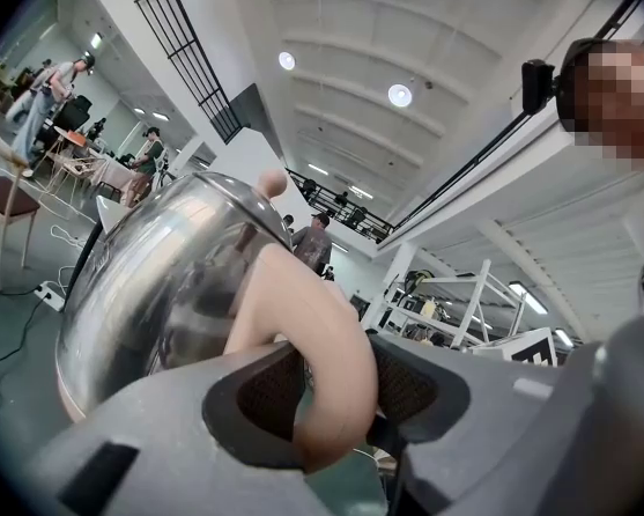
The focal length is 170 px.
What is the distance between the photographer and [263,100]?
4.23 m

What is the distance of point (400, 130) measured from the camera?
4.47 metres

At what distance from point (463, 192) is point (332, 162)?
272.80 inches

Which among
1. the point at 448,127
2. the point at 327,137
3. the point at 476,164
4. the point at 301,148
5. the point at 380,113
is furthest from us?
the point at 301,148

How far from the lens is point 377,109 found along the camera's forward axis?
4.19 m

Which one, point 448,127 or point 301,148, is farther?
point 301,148

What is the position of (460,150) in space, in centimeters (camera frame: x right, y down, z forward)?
(322.2, -252.9, 298.2)

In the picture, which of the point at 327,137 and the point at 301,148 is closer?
the point at 327,137

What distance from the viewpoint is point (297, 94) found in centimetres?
475.8

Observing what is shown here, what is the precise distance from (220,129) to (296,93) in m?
3.03

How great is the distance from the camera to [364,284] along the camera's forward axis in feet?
20.15

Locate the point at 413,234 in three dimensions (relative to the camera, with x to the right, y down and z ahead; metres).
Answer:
(1.596, -0.415, 2.806)

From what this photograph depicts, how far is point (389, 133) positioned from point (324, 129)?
2475 millimetres

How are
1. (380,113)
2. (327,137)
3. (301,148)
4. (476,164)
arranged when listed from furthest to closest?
(301,148) > (327,137) > (380,113) > (476,164)

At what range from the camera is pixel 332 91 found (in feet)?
13.94

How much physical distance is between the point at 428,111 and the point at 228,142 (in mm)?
5718

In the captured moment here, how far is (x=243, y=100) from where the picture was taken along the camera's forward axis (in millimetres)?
3830

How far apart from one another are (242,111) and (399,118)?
4.71 metres

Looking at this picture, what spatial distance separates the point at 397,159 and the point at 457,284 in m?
5.77

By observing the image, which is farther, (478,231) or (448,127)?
(448,127)

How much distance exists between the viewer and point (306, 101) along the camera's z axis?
494.0 cm

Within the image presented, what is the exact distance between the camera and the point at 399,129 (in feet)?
14.62

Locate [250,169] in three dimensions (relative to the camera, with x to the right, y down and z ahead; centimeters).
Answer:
(-188.5, -227.5, 410.6)
